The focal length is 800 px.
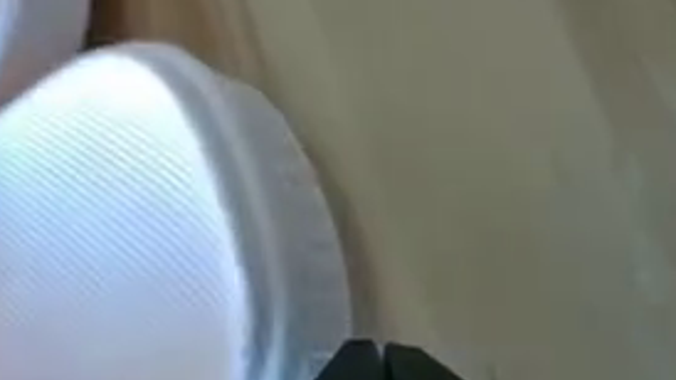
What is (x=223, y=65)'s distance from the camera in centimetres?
15.2

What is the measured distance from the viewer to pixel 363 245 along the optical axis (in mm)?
128

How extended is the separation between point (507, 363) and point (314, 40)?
2.57 inches

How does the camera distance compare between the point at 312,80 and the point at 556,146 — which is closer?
the point at 556,146

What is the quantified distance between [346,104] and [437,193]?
2.4 cm

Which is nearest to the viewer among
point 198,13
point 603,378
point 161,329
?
point 603,378

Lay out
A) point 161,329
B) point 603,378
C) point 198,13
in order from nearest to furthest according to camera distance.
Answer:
point 603,378, point 161,329, point 198,13

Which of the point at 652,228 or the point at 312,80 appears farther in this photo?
the point at 312,80

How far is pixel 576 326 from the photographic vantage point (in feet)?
0.356

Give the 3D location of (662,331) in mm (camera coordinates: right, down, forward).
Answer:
(42, 18, 103)

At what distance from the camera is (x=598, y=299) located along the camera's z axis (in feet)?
0.354

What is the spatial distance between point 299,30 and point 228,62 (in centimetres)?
1.6

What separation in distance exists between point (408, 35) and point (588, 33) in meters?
0.029

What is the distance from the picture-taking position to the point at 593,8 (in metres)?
0.118

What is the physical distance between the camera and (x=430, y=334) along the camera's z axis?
0.390 feet

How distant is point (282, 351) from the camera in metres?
0.117

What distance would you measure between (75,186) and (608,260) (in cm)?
9.0

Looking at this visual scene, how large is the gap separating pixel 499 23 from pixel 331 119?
0.031m

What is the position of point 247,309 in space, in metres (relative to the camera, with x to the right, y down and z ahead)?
(-0.014, 0.018, 0.119)

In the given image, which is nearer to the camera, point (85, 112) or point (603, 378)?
point (603, 378)

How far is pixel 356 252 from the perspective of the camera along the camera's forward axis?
0.128 metres

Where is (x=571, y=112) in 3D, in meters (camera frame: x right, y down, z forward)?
(0.033, -0.011, 0.116)

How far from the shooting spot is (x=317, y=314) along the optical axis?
0.122 metres
